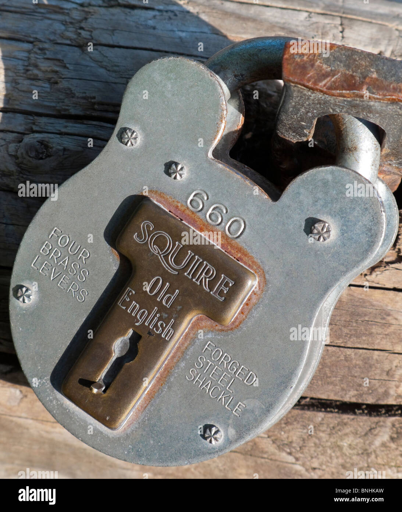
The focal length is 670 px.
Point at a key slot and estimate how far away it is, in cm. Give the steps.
Position in the image: (117, 361)
Edge pixels: (94, 392), (137, 332)
Size in pixels = sqrt((137 - 94)^2 + (392 - 332)^2) = 74 px
Real size ≈ 1.5 cm
Distance from the camera = focal length * real size / size in pixels = 670 * 1.5 / 74 = 13.6 cm
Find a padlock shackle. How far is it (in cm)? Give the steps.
Position in the image: (270, 67)
Edge pixels: (228, 46), (379, 161)
Size in pixels = sqrt((379 - 228)^2 + (161 - 46)^2) = 190 px
Real size ≈ 3.8 cm
Distance from the camera = focal length * real size / size in pixels = 670 * 3.8 / 190 = 13.4 cm
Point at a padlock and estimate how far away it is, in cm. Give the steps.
Position in the image: (191, 268)
Edge pixels: (86, 440), (283, 41)
Size in pixels = sqrt((283 - 86)^2 + (440 - 41)^2) = 445 px
Real size ≈ 9.1 cm
Distance from the camera = focal length * real size / size in pixels = 670 * 9.1 / 445 = 13.7 cm
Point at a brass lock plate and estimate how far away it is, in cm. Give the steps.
Position in the image: (154, 311)
Edge pixels: (88, 413), (203, 235)
Size in pixels = sqrt((203 - 88)^2 + (413 - 235)^2) = 212 px
Real size ≈ 4.3 cm
Distance from the camera = focal length * real size / size in pixels = 670 * 4.3 / 212 = 13.6 cm
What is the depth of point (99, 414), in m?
0.139
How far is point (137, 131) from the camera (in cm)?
13.8
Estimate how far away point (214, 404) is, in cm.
13.9
